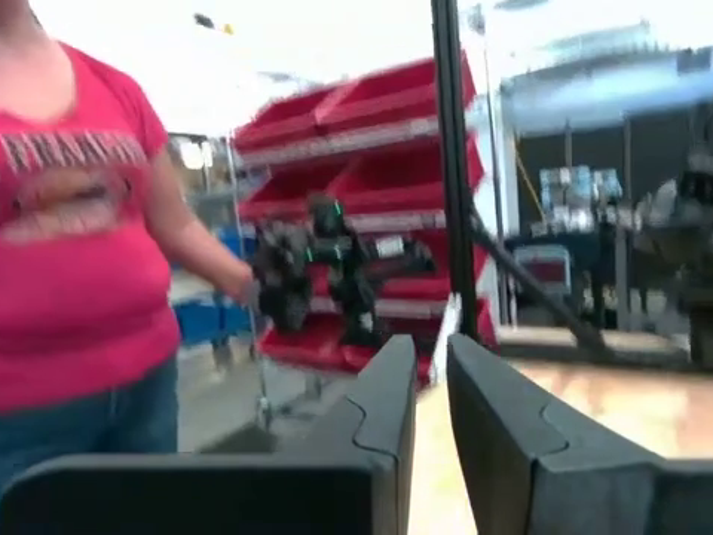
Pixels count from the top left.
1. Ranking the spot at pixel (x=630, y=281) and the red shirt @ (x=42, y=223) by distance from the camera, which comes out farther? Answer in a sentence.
Between the red shirt @ (x=42, y=223) and the spot at pixel (x=630, y=281), the one that lies farther from the camera is the spot at pixel (x=630, y=281).
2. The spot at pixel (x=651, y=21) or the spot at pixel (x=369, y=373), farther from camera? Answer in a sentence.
Between the spot at pixel (x=651, y=21) and the spot at pixel (x=369, y=373), the more distant from the lens is the spot at pixel (x=651, y=21).
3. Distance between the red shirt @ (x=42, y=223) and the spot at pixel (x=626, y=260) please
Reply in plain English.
Straight-line distance, the red shirt @ (x=42, y=223) to the spot at pixel (x=626, y=260): 274 centimetres.
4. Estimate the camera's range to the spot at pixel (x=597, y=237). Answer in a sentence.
Measured from the camera, the spot at pixel (x=597, y=237) is 253 centimetres away.
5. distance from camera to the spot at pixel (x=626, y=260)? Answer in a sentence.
The distance from the camera to the spot at pixel (x=626, y=260) is 258 centimetres.
